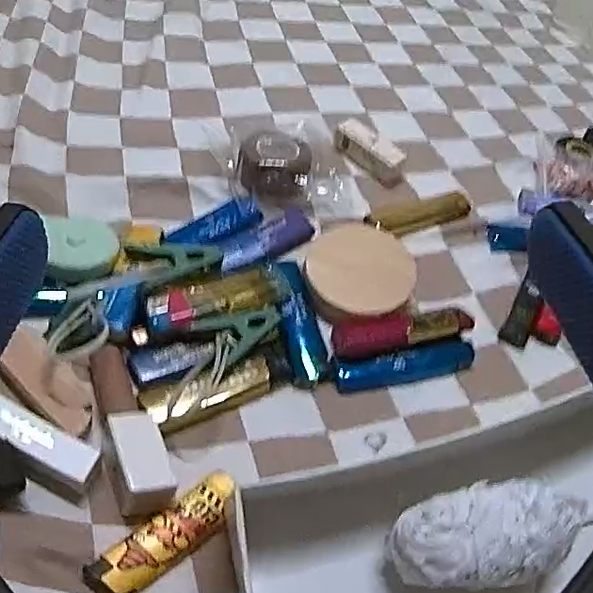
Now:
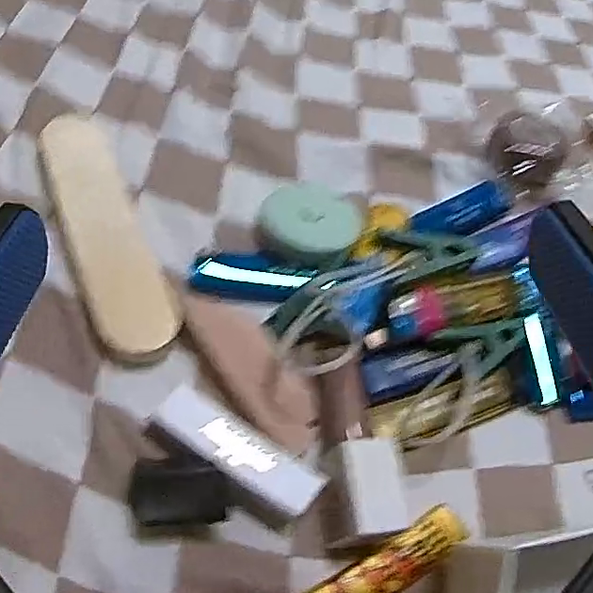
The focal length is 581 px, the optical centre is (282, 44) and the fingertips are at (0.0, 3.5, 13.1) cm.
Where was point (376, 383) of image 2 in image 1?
[145, 373]
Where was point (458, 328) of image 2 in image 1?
[211, 320]
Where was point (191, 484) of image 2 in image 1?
out of view
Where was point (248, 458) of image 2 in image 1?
[35, 439]
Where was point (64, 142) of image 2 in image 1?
out of view
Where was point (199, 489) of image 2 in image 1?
[0, 468]
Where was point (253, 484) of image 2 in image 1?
[41, 460]
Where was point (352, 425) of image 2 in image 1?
[123, 409]
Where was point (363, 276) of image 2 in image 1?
[118, 285]
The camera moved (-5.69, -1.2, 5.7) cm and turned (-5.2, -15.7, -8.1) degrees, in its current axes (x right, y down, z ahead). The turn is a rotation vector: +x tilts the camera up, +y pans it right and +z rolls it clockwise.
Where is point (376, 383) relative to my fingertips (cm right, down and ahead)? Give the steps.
In image 1: (145, 373)
Lens distortion: too large to triangulate
Estimated depth: about 21.0 cm
Right of the camera: about 3.9 cm
Down from the camera: about 14.2 cm
Offset = (right, down, depth) - fingertips = (3.9, 14.2, 21.0) - (0.0, 3.5, 13.1) = (3.9, 10.7, 7.9) cm
Would the fingertips close on that exact spot? no
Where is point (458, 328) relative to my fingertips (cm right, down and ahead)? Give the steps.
In image 1: (211, 320)
Lens distortion: too large to triangulate
Estimated depth: about 22.6 cm
Right of the camera: about 7.8 cm
Down from the camera: about 12.6 cm
Offset = (right, down, depth) - fingertips = (7.8, 12.6, 22.6) - (0.0, 3.5, 13.1) = (7.8, 9.1, 9.5) cm
Would the fingertips close on that exact spot? no
